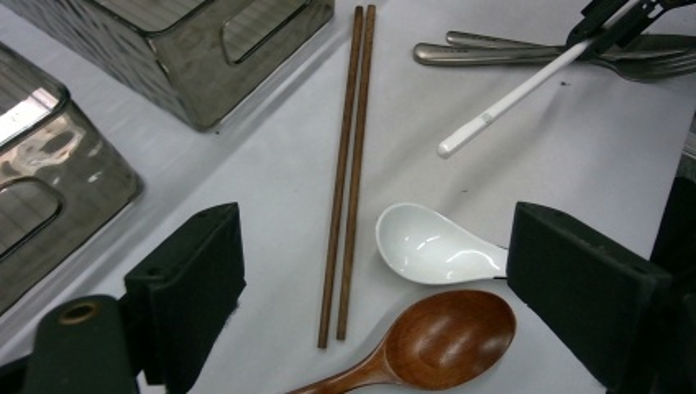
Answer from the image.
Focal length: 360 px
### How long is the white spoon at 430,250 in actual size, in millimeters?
I'd guess 64 millimeters.

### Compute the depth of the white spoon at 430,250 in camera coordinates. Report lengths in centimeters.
Somewhere near 19.0 centimeters.

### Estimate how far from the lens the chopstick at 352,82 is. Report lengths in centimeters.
24.9 centimeters from the camera.

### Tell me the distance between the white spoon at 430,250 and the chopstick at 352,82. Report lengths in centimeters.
~13.0 centimeters

